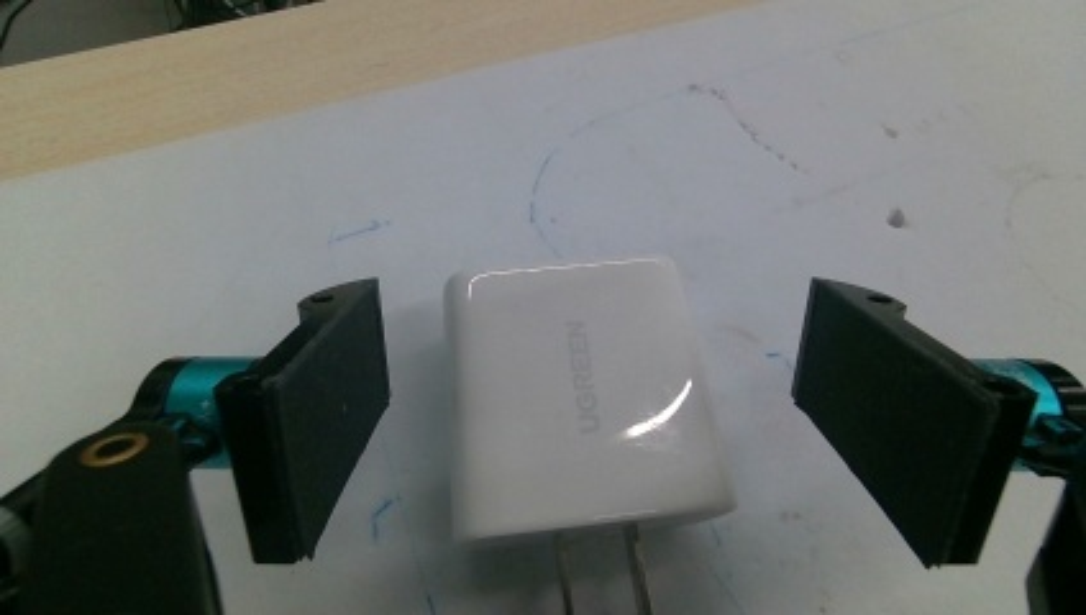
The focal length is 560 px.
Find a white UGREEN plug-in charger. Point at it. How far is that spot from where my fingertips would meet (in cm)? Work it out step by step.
Where the fingertips would meet: pixel (590, 344), depth ≈ 11.4 cm
White UGREEN plug-in charger: pixel (585, 449), depth ≈ 9.7 cm
Forward = object depth - fingertip depth = 9.7 - 11.4 = -1.7 cm
Right of the fingertips ≈ -0.2 cm
Down from the fingertips ≈ 1.7 cm
Straight-line distance = √(forward² + right² + down²) = √((-1.7)² + (-0.2)² + 1.7²) = 2.4 cm
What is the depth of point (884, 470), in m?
0.08
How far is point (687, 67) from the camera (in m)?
0.17
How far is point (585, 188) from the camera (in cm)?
15.2
